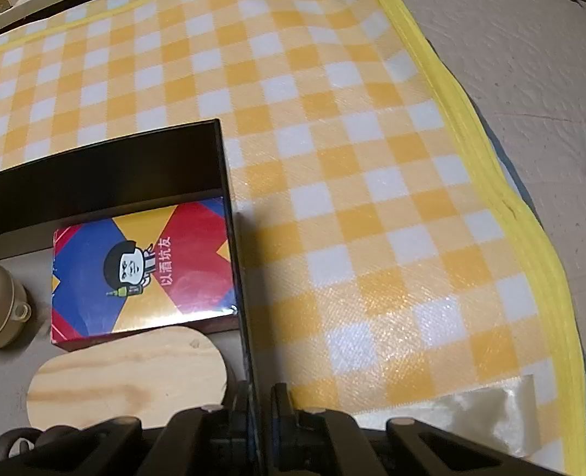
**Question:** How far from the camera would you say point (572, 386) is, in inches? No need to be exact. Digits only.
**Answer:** 6

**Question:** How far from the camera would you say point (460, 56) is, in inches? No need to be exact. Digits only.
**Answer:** 11

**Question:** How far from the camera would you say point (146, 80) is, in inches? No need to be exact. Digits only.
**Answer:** 10

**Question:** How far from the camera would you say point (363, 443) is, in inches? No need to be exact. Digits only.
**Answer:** 3

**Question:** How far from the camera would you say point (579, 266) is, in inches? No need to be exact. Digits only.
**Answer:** 8

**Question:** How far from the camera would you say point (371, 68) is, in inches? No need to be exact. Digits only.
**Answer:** 9

